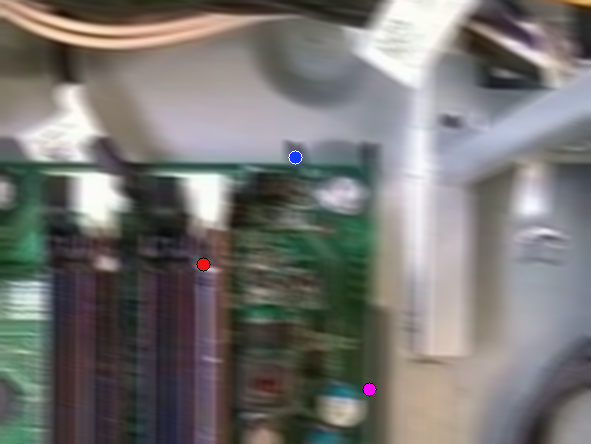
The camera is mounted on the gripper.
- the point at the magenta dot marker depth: 187 mm
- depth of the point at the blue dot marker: 198 mm
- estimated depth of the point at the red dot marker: 173 mm
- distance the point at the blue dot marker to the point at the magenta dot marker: 53 mm
